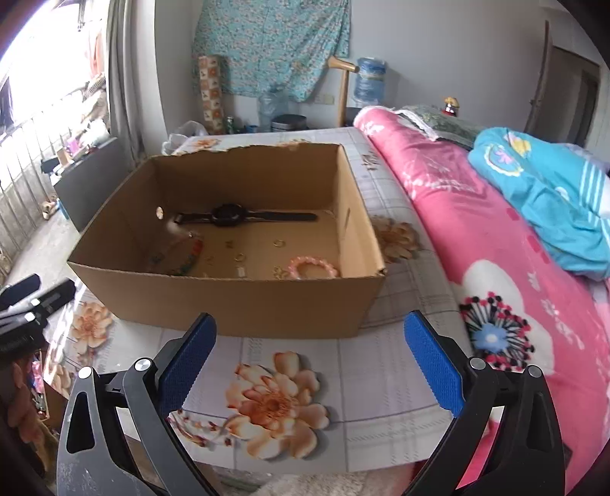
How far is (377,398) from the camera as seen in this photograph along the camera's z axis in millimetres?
184

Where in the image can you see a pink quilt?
[477, 214]

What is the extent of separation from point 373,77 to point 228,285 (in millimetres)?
1910

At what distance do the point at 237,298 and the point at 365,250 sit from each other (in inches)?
4.14

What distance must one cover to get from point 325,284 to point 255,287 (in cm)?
4.6

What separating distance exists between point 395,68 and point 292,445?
7.345 feet

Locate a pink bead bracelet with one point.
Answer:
(313,267)

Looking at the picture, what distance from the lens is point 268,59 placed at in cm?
145.1

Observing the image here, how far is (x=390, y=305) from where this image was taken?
0.817 feet

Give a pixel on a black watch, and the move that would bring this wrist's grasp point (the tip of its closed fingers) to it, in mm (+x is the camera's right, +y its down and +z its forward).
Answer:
(229, 216), offset (-124, -90, 205)

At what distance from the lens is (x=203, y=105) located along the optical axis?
1.58 m

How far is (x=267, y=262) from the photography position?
0.967 feet

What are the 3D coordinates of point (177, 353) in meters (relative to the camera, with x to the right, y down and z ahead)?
(-0.050, 0.038, 0.071)

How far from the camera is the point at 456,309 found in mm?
234

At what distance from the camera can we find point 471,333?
21.8 centimetres

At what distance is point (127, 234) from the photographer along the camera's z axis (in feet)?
0.81

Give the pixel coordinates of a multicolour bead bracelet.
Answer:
[187, 254]

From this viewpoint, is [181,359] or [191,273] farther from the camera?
[191,273]

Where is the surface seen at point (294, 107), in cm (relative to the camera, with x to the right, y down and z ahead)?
(-14.7, -126.9, 178.8)

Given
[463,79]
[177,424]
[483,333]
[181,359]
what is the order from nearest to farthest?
[181,359] < [177,424] < [483,333] < [463,79]

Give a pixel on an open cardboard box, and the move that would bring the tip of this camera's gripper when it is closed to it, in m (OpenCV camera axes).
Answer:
[236,301], offset (-0.056, 0.001, 0.035)

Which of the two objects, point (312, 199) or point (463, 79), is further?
point (463, 79)
